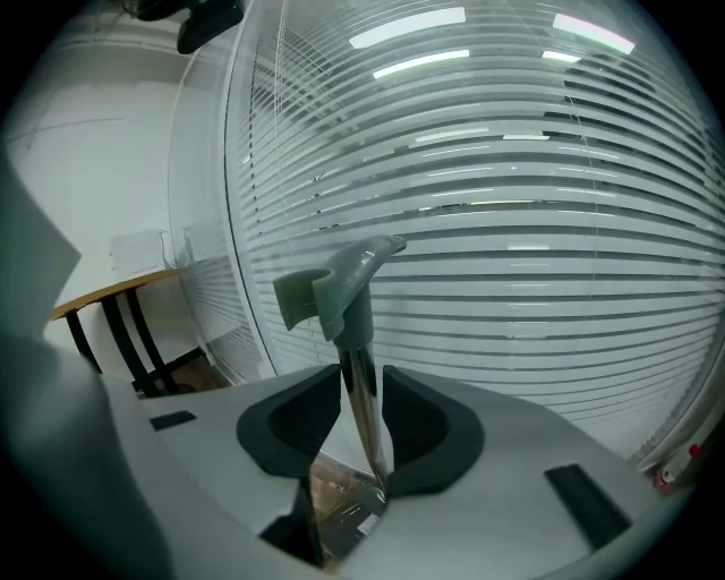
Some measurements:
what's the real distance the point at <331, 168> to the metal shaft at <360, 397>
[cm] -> 22.7 cm
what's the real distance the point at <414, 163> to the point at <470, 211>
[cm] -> 7.0 cm
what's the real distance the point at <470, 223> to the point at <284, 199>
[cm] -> 24.0 cm
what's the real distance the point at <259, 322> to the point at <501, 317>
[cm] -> 42.8 cm
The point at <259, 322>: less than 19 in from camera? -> yep
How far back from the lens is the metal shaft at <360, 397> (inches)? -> 3.7 in
